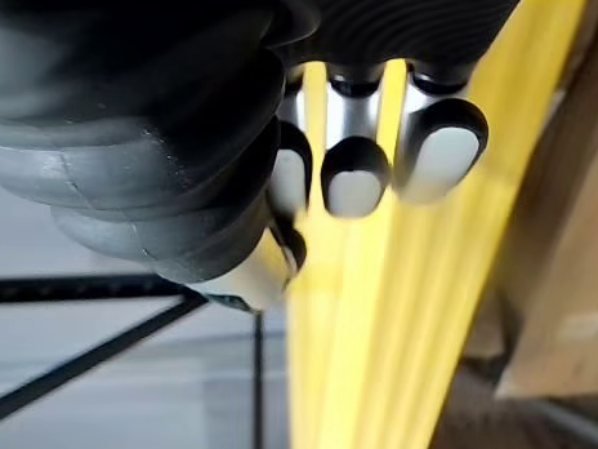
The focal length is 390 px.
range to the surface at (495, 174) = 22.5 cm
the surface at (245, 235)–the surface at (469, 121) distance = 7.0 cm
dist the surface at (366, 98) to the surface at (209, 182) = 7.2 cm
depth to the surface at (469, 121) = 10.6 cm
